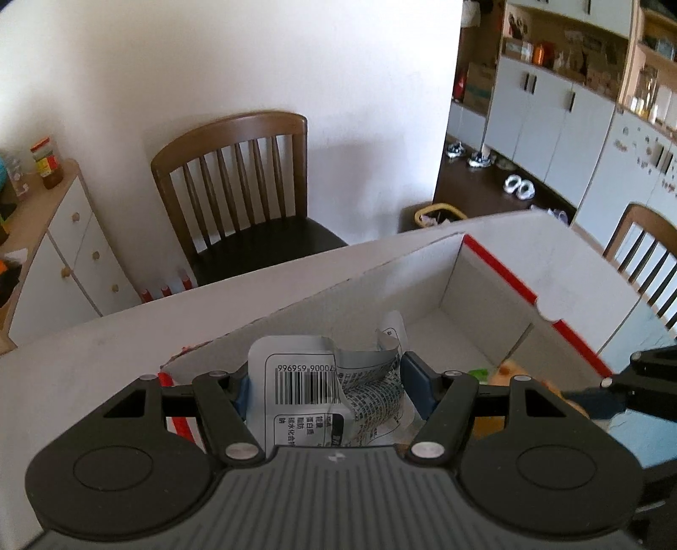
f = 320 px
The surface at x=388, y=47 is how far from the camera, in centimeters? Approximately 77.3cm
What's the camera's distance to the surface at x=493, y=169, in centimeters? Approximately 228.8cm
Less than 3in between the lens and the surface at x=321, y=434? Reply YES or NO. NO
